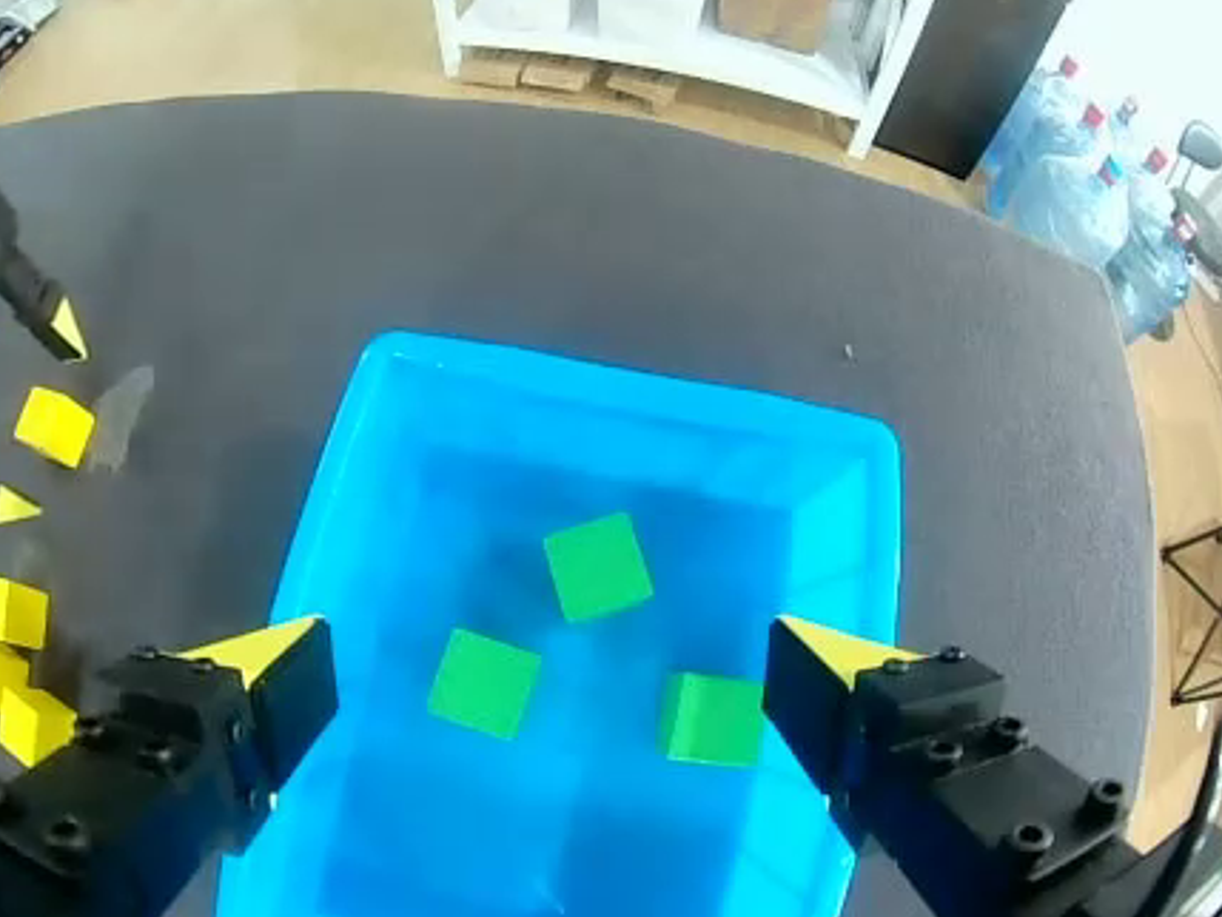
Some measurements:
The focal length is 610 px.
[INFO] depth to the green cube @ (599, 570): 18.6 cm
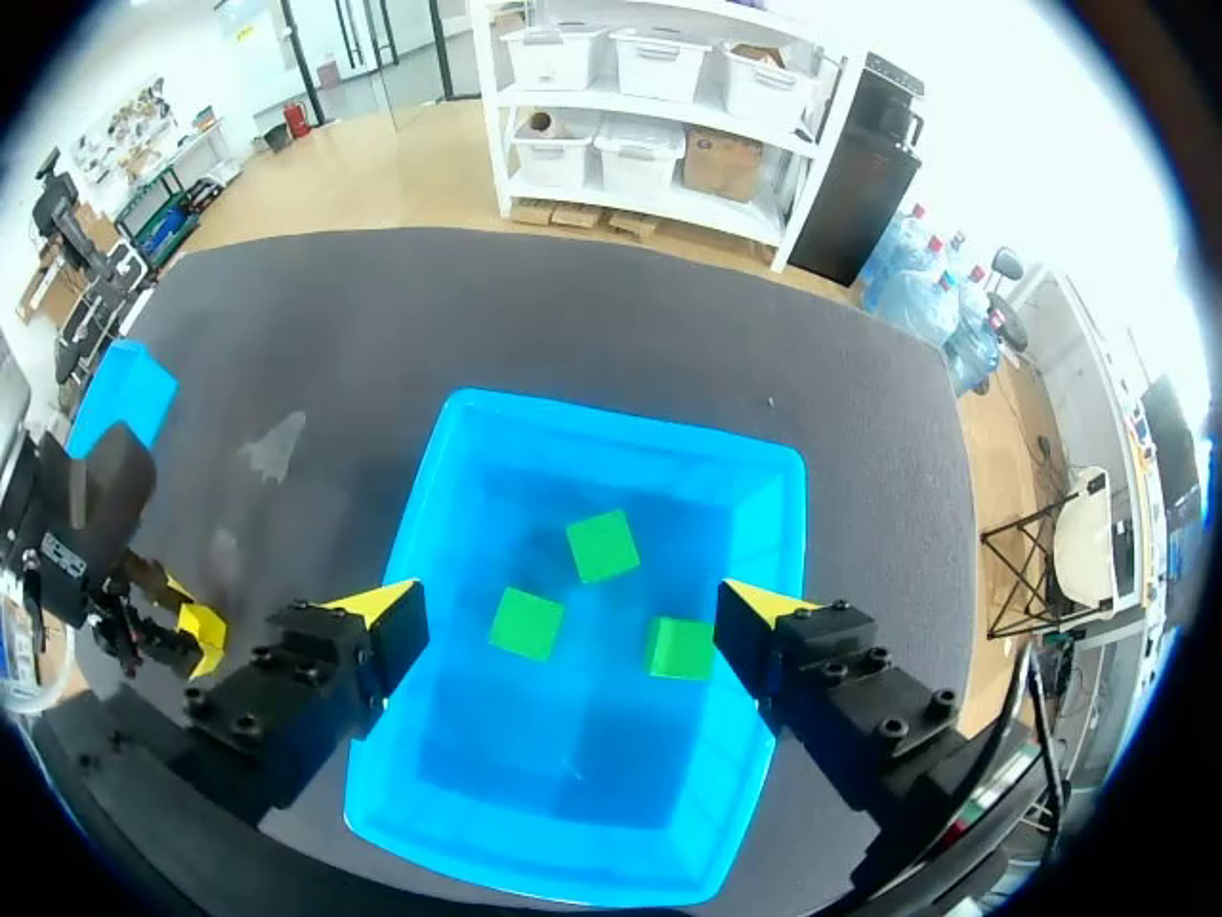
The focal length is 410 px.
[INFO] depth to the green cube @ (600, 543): 18.7 cm
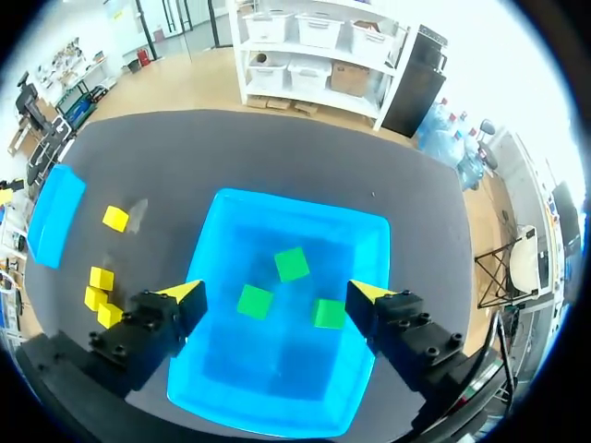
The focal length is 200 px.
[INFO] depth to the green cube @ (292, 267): 18.6 cm
